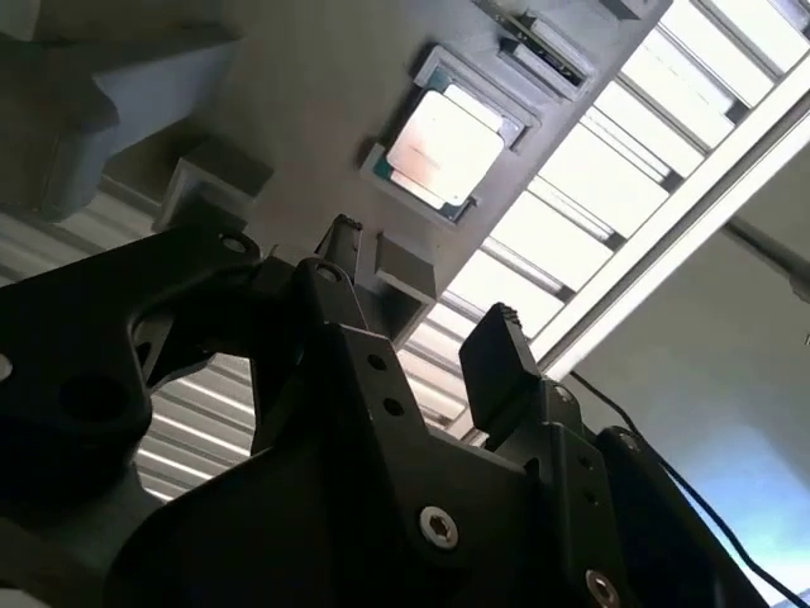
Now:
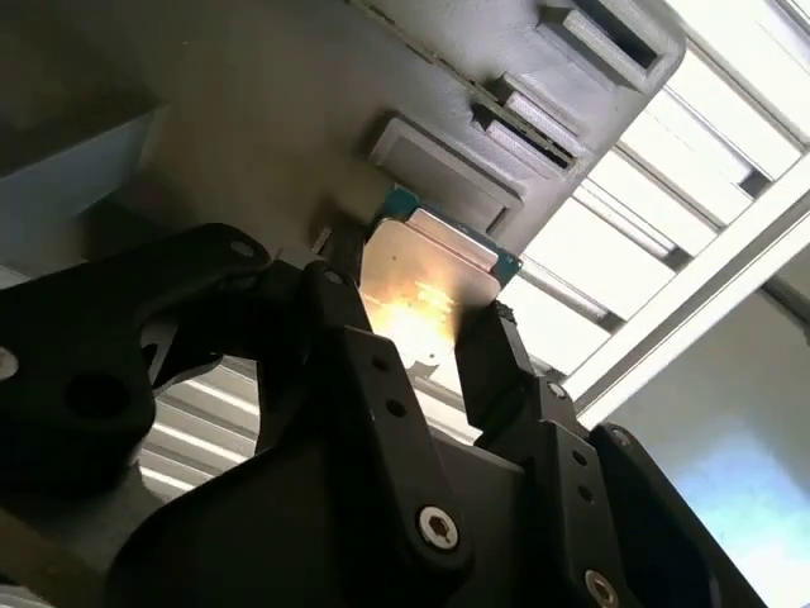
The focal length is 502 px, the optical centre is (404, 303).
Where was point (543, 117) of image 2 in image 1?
[559, 40]
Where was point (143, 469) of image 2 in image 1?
[195, 386]
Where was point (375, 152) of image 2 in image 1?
[419, 76]
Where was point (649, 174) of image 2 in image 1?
[647, 103]
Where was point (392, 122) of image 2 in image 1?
[436, 49]
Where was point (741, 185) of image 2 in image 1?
[726, 114]
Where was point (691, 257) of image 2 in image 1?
[683, 179]
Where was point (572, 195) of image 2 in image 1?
[580, 121]
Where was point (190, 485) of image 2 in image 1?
[236, 403]
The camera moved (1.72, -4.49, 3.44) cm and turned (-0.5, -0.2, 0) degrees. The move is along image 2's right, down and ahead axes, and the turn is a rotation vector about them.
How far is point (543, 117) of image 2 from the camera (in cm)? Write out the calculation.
Same point in image 1: (559, 40)
Lens distortion: small
Corrected for the turn = (559, 40) rotated by (0.5, 0.2, 0) degrees = (562, 34)
Disparity in y = 34 − 117 = -83 px
Pixels from centre = 34 − 303 = -269 px
Depth = (focal length × move down − pixels from centre × move ahead) ÷ disparity = (502 × (-4.49) − (-269) × 3.44) ÷ (-83) = (-2253.98 − (-925.36)) ÷ (-83) = -1328.62 ÷ (-83) = 16.0 cm
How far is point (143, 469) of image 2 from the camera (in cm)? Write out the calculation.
Same point in image 1: (195, 386)
Lens distortion: small
Corrected for the turn = (195, 386) rotated by (0.5, 0.2, 0) degrees = (197, 381)
Disparity in y = 381 − 469 = -88 px
Pixels from centre = 381 − 303 = 78 px
Depth = (focal length × move down − pixels from centre × move ahead) ÷ disparity = (502 × (-4.49) − 78 × 3.44) ÷ (-88) = (-2253.98 − 268.32) ÷ (-88) = -2522.3 ÷ (-88) = 28.7 cm
